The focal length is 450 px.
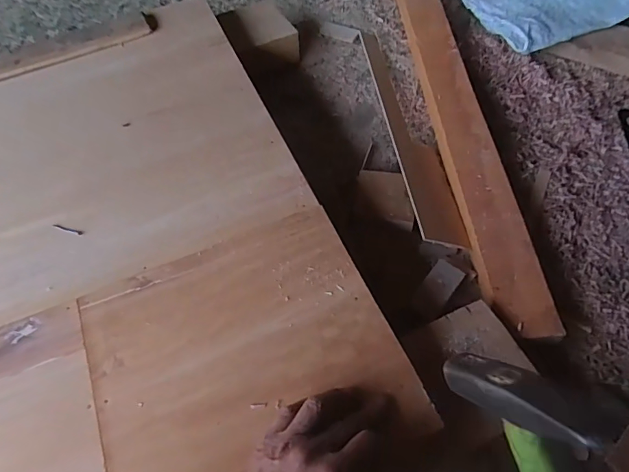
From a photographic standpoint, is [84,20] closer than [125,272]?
No

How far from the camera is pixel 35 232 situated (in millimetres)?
509

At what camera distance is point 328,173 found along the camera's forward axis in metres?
0.665

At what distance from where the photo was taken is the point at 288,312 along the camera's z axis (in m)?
0.451

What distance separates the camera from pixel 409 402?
0.399m

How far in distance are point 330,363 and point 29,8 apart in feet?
3.246

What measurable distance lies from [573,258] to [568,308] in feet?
0.226

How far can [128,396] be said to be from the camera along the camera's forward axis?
1.360 feet

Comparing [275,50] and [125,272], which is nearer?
[125,272]

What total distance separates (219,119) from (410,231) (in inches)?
11.39

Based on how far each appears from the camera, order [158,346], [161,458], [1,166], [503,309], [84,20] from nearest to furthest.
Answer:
[161,458] < [158,346] < [503,309] < [1,166] < [84,20]

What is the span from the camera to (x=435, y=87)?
68.4 centimetres

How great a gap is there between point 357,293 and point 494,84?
0.472 meters

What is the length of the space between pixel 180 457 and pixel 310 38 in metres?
0.709

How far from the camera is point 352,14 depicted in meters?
0.850

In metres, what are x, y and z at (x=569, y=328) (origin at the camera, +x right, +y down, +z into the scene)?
(0.285, 0.103, 0.512)

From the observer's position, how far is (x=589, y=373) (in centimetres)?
48.9

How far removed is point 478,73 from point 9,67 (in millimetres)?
718

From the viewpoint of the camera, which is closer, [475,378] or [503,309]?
[475,378]

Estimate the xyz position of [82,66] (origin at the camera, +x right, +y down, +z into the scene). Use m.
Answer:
(-0.343, -0.251, 0.669)

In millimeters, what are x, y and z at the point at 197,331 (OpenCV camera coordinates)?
(-115, 93, 446)

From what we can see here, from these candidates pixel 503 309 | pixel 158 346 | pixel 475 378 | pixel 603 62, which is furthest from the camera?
pixel 603 62

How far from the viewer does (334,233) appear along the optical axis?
0.496 meters
